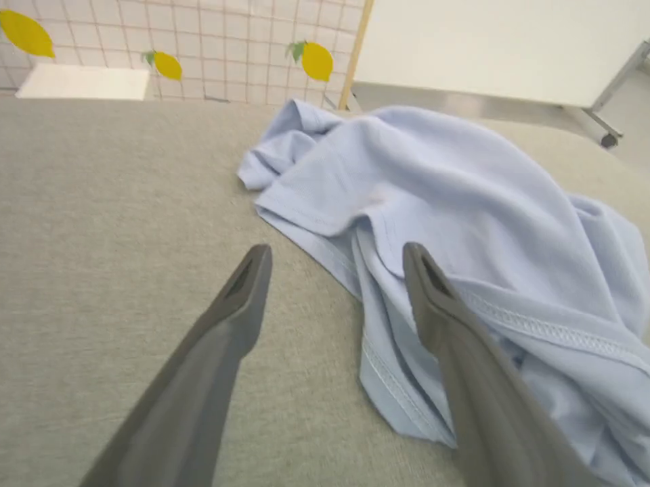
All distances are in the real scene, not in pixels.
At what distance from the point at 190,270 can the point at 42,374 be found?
82 millimetres

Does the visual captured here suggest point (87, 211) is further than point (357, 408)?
Yes

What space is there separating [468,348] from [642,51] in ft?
6.064

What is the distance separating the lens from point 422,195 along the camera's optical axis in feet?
0.699

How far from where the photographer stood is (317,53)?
77.9 centimetres

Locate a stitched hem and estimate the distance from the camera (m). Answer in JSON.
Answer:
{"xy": [562, 331], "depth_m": 0.155}

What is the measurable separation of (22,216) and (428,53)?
1176 mm

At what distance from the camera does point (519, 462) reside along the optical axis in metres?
0.051

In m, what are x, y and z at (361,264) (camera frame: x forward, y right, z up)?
(0.203, 0.023, -0.013)

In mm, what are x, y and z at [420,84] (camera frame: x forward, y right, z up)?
(1140, 336, 562)

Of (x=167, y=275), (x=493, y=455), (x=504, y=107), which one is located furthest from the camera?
(x=504, y=107)

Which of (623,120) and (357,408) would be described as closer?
(357,408)

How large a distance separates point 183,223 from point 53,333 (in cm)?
9.0

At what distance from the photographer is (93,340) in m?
0.163

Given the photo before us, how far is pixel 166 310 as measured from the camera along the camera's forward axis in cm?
17.9

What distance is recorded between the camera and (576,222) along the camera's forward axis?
17.0 centimetres

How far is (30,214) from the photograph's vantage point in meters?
0.197

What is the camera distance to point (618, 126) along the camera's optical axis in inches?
56.40
